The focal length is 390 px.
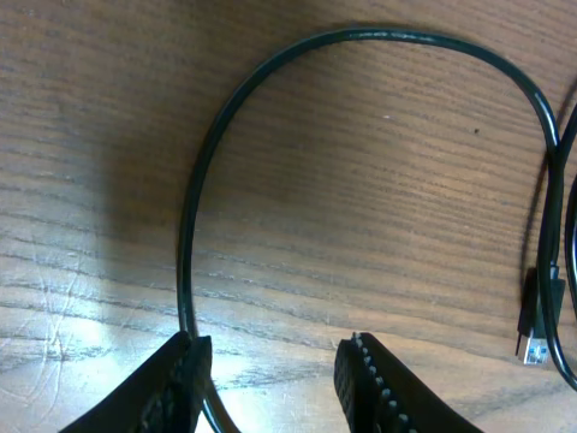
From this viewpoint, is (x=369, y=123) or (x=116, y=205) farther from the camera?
(x=369, y=123)

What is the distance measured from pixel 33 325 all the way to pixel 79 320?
0.046 ft

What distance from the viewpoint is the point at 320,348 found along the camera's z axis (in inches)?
5.98

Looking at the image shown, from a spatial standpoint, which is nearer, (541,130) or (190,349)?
(190,349)

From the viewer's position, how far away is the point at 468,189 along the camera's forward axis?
16.2 centimetres

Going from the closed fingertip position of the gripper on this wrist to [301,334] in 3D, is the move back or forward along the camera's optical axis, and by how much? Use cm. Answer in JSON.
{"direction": "forward", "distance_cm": 5.4}

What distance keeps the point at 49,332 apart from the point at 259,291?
0.071 metres

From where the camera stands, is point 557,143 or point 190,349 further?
point 557,143

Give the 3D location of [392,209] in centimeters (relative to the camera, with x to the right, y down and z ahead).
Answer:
(4.0, -0.3, 15.4)

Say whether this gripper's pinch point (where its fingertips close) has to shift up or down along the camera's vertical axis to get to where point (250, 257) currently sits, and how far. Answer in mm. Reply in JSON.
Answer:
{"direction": "up", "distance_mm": 19}

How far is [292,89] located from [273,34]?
0.064 feet

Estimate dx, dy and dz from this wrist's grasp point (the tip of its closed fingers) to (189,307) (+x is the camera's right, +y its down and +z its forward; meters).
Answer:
(-0.030, -0.002, 0.040)

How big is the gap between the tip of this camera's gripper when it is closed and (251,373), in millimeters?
57

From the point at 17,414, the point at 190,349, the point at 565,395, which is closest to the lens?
the point at 190,349

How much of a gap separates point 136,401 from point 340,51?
4.97 inches

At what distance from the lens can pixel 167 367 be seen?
0.242 ft

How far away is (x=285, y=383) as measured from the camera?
0.150 meters

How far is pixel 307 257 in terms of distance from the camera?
0.479 ft

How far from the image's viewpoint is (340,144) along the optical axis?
0.474ft

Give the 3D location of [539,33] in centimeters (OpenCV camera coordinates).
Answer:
(10.3, -7.5, 16.3)

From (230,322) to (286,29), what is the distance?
0.105 meters

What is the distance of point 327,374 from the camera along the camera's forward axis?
15.4 centimetres

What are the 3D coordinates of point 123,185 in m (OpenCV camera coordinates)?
(-0.054, -0.010, 0.125)

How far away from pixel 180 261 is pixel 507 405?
6.42 inches

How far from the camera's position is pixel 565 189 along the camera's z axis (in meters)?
0.177

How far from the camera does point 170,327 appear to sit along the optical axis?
5.31 inches

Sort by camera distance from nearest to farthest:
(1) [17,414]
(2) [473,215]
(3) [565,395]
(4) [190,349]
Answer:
(4) [190,349]
(1) [17,414]
(2) [473,215]
(3) [565,395]
